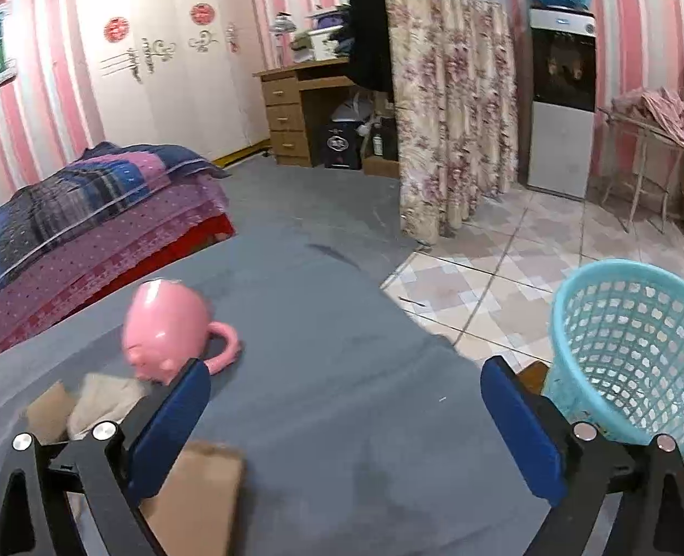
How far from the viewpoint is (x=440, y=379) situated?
24.0cm

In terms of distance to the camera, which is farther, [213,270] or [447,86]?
[447,86]

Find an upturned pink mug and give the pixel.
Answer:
(166, 330)

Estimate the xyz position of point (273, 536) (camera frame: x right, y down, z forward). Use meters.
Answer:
(-0.042, 0.158, 0.159)

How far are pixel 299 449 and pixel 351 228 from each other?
1324mm

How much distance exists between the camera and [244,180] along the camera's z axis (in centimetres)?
231.0

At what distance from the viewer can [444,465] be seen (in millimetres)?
186

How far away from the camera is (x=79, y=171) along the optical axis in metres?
1.176

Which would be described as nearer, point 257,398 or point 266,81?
point 257,398

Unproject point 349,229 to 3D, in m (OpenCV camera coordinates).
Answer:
(0.032, -0.217, 1.492)

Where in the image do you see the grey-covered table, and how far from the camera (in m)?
[333, 358], 0.272 m

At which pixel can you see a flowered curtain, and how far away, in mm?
(453, 123), 1033 mm

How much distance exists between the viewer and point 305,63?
1.815 meters

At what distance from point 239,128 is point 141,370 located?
289.0cm

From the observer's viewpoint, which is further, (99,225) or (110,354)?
(99,225)

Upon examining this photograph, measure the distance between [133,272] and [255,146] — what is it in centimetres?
217.2

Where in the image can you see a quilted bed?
(60, 226)

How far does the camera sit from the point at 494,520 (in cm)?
14.7

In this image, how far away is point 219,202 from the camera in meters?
1.177

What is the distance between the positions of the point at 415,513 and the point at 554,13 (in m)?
1.909

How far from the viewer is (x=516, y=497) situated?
0.509 feet
